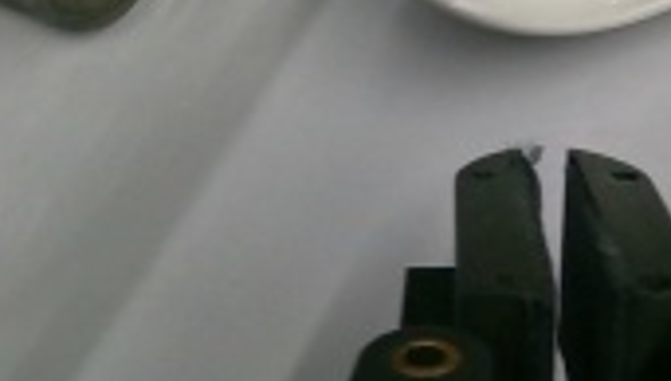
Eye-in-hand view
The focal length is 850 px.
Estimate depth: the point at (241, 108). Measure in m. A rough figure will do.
0.15 m
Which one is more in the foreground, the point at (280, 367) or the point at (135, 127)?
The point at (280, 367)
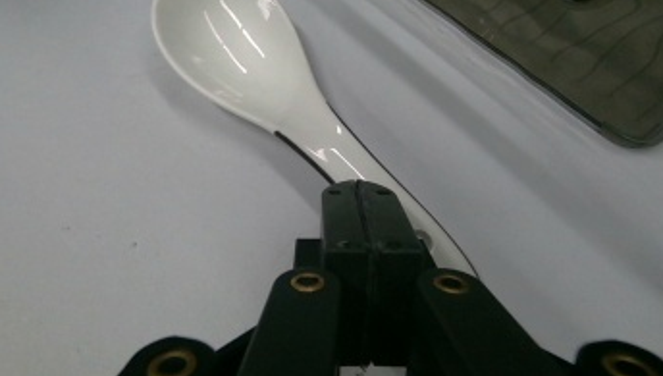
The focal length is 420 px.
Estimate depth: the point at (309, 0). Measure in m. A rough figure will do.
0.16 m
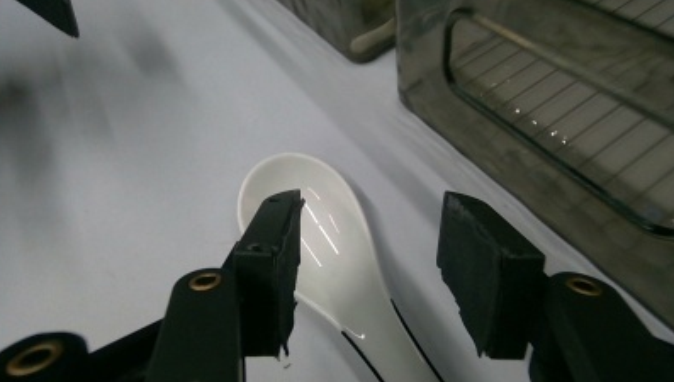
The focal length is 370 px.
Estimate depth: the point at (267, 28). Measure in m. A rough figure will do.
0.23 m
